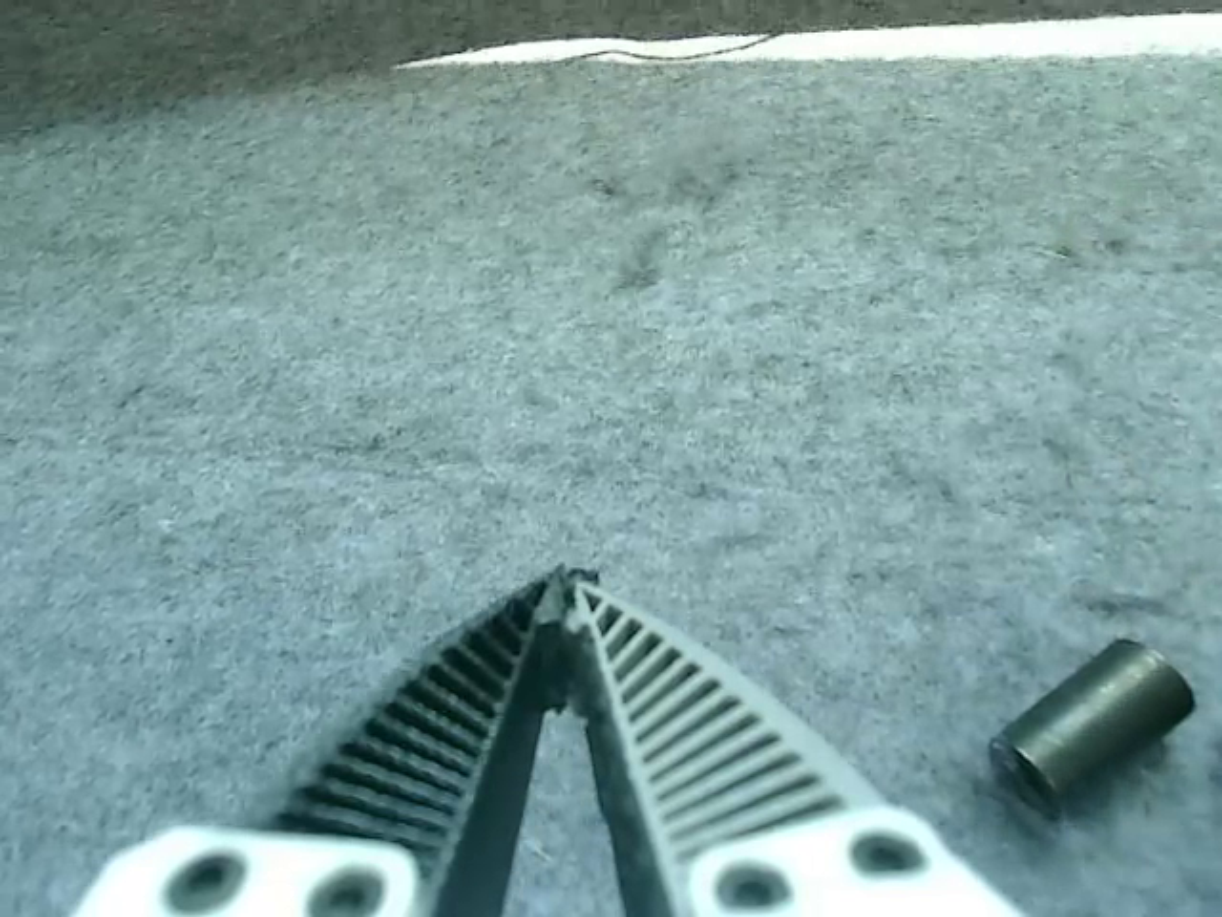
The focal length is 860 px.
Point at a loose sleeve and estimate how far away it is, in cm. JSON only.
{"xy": [1093, 723], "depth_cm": 15.7}
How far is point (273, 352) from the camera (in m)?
0.271
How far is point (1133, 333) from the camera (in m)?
0.222
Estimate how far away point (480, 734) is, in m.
0.096
